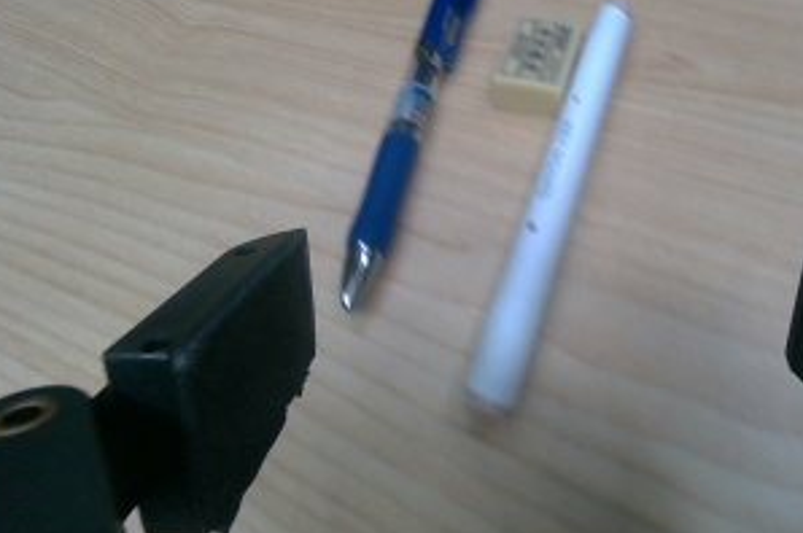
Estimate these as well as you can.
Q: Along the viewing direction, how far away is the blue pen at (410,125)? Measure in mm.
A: 173 millimetres
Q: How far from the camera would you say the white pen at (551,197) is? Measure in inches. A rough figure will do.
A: 6 inches
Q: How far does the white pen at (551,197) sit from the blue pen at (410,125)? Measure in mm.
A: 49 millimetres
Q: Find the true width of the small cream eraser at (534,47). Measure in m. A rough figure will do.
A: 0.02 metres
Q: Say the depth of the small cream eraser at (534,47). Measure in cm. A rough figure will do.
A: 19 centimetres
